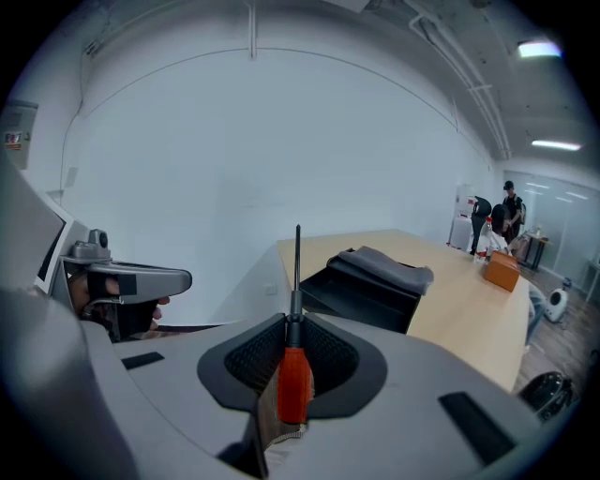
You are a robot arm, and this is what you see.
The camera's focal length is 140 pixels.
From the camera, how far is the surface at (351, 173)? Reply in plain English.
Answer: Maybe 87.3 cm.
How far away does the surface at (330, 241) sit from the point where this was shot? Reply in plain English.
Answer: Around 81.3 cm.
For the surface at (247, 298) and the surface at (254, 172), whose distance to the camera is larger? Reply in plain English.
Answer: I'd go with the surface at (247, 298).
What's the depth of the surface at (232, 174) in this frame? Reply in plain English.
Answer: The depth is 71.2 cm.
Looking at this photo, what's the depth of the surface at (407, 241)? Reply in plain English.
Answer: Looks like 75.2 cm.
